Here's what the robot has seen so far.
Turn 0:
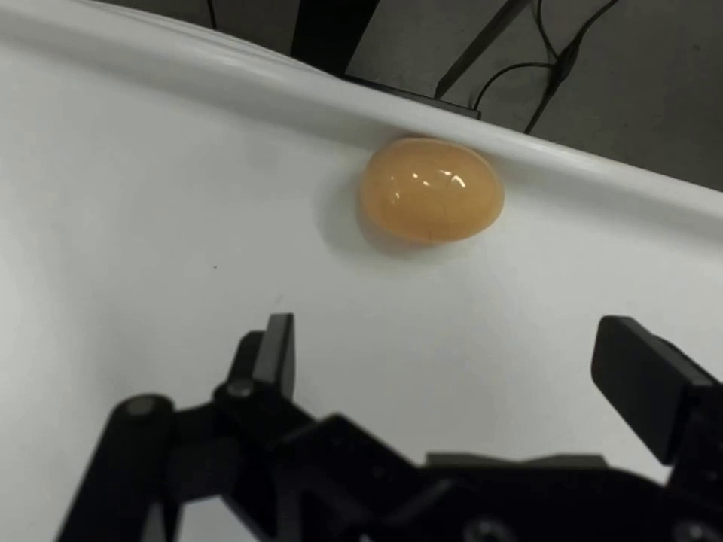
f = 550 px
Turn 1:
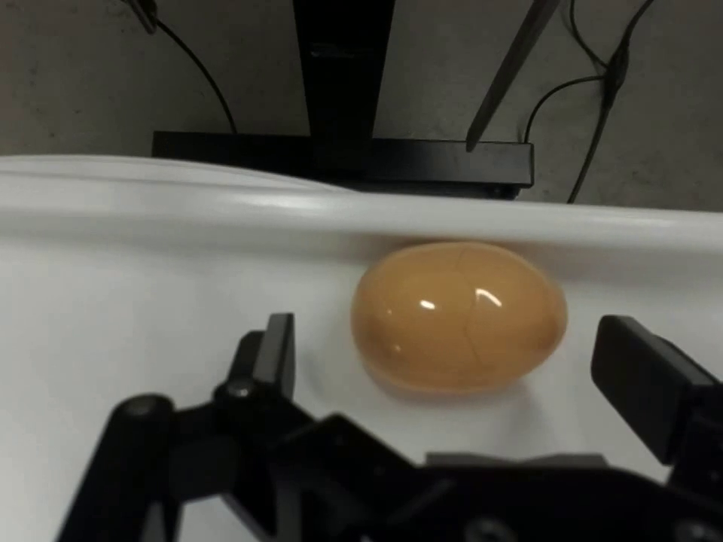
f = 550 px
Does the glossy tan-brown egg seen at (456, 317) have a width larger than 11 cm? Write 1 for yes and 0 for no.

0

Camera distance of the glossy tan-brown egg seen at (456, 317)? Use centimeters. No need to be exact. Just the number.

17

